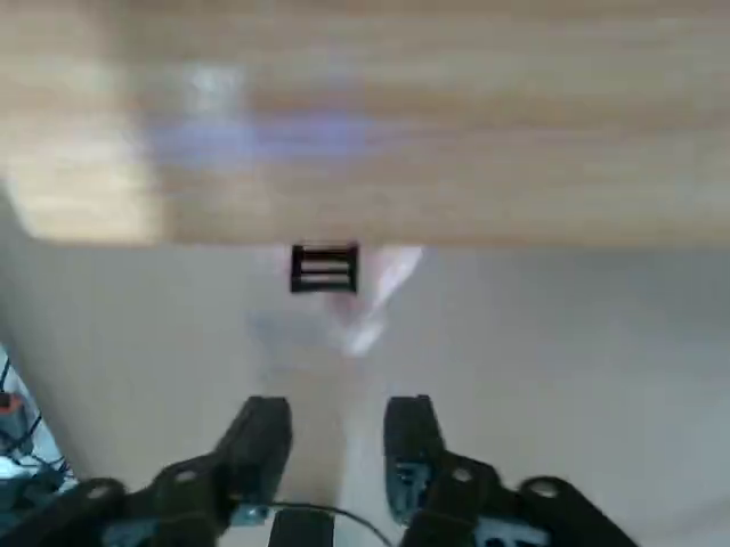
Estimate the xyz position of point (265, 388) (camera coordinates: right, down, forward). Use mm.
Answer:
(-124, 132, 531)

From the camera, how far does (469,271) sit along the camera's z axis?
43.9 cm

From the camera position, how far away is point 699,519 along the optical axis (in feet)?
2.106

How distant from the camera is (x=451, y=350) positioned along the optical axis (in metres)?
0.492

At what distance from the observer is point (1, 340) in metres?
0.498

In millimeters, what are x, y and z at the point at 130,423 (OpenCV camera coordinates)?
(-309, 189, 569)

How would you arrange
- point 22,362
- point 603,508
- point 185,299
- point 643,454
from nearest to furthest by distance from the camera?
point 185,299 < point 22,362 < point 643,454 < point 603,508

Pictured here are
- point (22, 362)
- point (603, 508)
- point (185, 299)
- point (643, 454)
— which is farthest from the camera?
point (603, 508)

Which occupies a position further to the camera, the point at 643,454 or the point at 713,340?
the point at 643,454

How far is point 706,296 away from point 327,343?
396 mm

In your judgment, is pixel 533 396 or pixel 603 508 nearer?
pixel 533 396

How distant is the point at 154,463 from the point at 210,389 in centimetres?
18.2

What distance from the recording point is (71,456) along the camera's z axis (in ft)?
1.989

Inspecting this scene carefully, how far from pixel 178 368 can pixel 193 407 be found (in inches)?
2.60

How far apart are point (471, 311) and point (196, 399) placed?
0.350 m

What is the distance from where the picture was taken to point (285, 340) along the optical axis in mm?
491

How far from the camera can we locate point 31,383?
534 mm

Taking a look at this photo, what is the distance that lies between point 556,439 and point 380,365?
0.846ft

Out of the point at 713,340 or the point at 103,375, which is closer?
the point at 713,340

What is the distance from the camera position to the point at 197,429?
0.573m

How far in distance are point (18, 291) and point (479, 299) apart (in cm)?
48.4

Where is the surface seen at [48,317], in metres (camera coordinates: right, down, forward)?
(-0.352, 0.043, 0.480)

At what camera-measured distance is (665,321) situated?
1.521 ft
